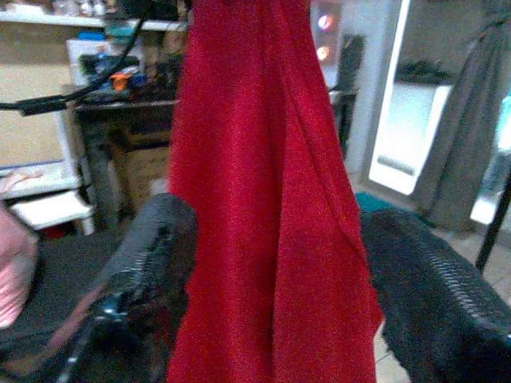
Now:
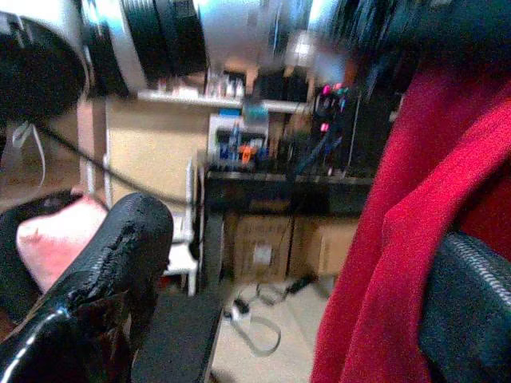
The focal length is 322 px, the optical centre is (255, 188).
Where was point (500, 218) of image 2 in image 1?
moved
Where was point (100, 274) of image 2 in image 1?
on the gripper
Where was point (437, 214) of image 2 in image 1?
moved
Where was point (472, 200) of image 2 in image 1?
moved
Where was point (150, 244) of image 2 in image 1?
on the gripper
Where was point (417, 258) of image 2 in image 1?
moved
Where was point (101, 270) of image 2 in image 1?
on the gripper
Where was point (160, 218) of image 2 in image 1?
on the gripper
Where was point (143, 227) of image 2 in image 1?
on the gripper
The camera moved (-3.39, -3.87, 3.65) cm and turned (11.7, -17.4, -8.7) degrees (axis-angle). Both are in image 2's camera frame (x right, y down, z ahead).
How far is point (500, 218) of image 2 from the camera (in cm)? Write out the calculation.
Same point in image 1: it moved, so can't triangulate
Depth ≈ 8.2 cm
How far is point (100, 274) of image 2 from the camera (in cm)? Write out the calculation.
Same point in image 1: it moves with the camera, so can't triangulate
Depth ≈ 6.0 cm
